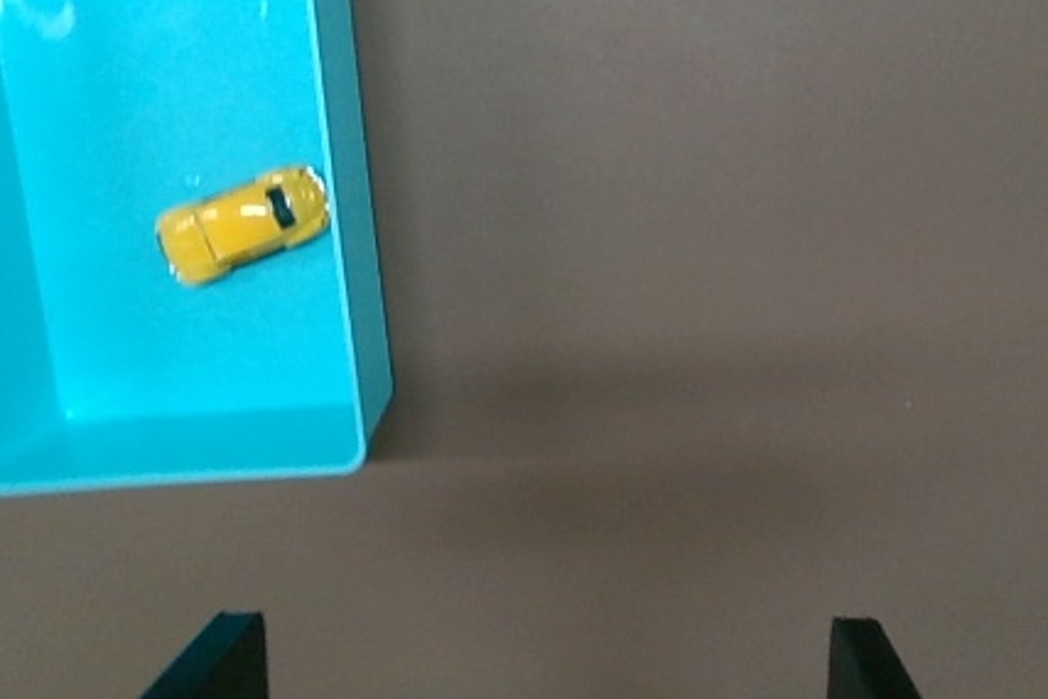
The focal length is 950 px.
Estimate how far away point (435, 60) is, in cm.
58.2
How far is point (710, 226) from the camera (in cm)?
59.8
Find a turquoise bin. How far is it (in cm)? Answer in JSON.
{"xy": [96, 47], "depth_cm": 58.6}
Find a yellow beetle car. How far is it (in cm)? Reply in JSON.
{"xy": [276, 212], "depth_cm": 56.7}
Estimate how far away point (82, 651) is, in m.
0.66
